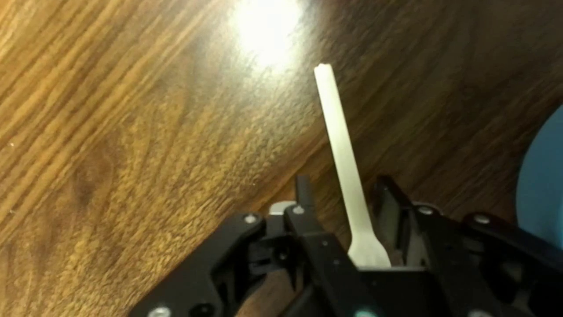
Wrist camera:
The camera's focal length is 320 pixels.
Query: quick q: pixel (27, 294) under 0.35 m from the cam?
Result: yes
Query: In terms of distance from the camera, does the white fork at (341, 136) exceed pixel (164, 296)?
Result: yes
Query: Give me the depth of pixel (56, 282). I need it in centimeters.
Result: Pixel (56, 282) sits about 18.8 cm away.
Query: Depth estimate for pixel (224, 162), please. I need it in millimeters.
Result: I'd say 176 mm.
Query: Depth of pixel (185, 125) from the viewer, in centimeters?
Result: Somewhere near 17.3 cm.
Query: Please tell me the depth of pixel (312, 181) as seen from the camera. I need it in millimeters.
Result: 177 mm, roughly.
